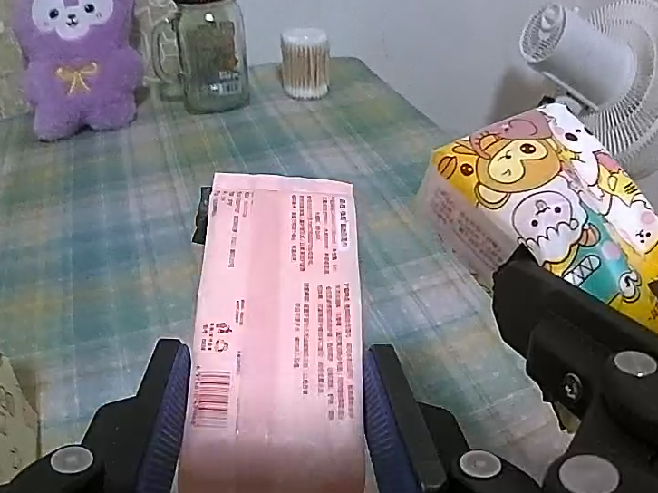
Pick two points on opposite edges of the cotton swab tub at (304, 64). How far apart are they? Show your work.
Physical size: about 8.4 cm
Edges: (304, 27), (304, 99)
Apparent size = 99 - 27 = 72 px
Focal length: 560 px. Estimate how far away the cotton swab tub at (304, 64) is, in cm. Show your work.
Distance from the camera = focal length * physical size / apparent size = 560 * 8.4 / 72 = 65.3 cm
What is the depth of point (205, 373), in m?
0.119
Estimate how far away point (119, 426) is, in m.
0.088
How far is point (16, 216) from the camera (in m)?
0.480
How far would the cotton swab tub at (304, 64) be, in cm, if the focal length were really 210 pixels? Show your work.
Distance from the camera = focal length * physical size / apparent size = 210 * 8.4 / 72 = 24.5 cm
